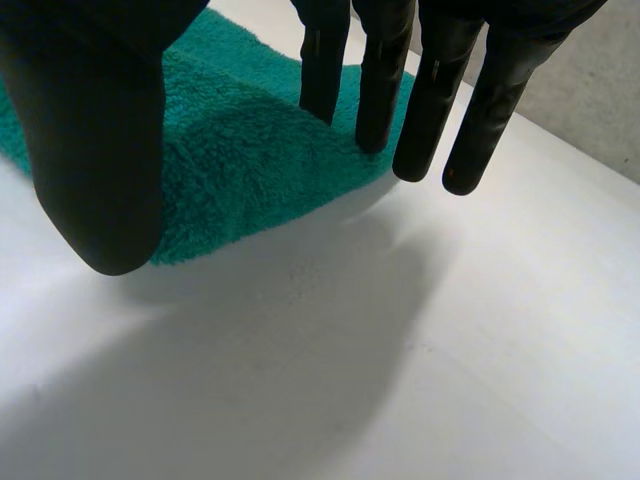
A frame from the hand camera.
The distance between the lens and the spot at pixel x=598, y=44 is 50 centimeters.
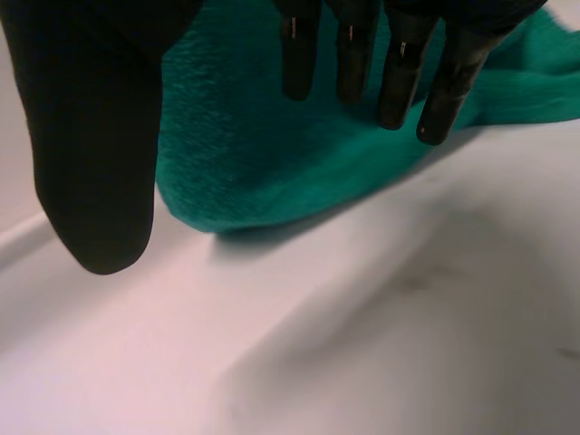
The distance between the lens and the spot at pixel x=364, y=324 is 15 centimeters.
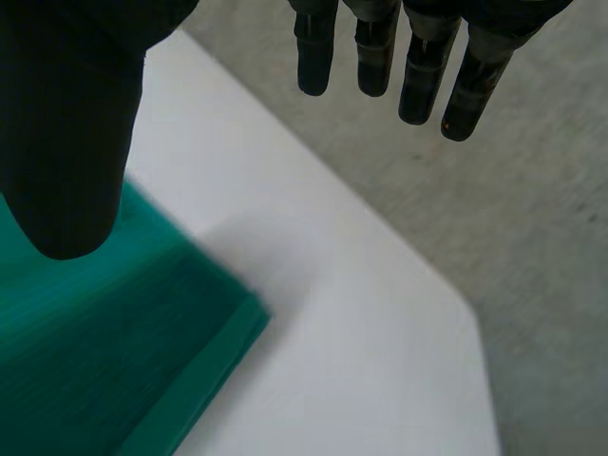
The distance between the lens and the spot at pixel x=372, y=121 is 56 centimeters.
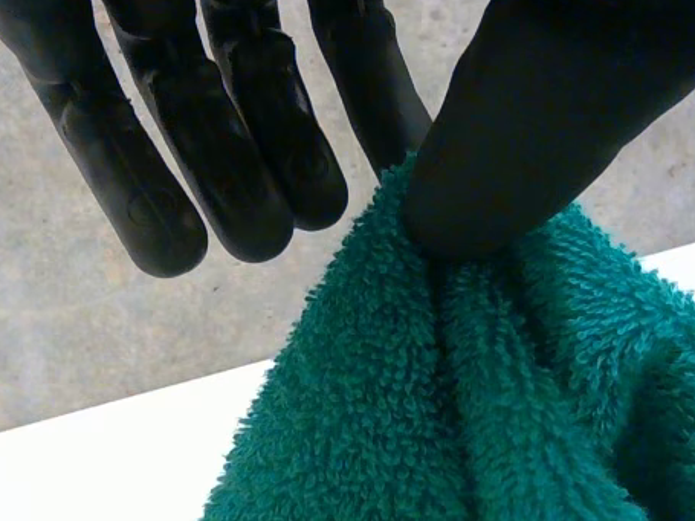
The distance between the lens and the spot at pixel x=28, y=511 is 49 centimeters.
